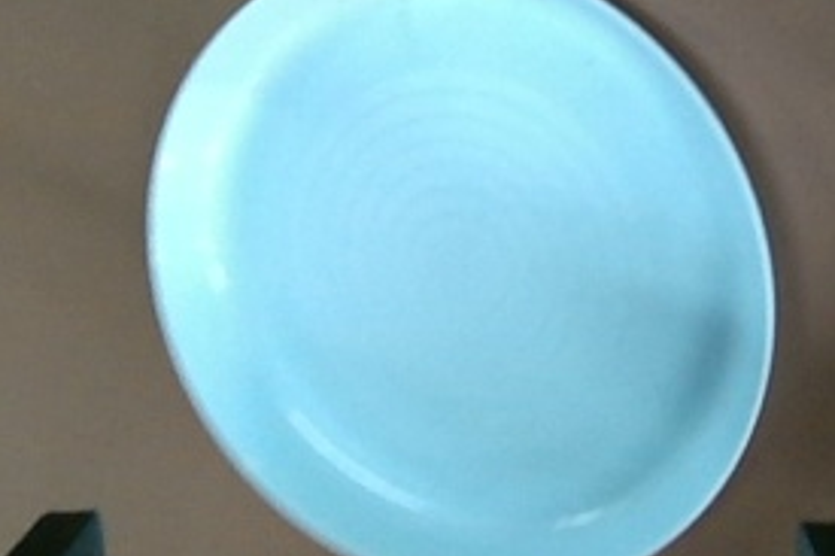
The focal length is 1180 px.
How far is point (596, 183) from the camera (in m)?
0.312
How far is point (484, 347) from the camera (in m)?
0.335
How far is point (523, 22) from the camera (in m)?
0.308
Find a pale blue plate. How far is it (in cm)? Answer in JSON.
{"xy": [463, 268], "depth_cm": 33.3}
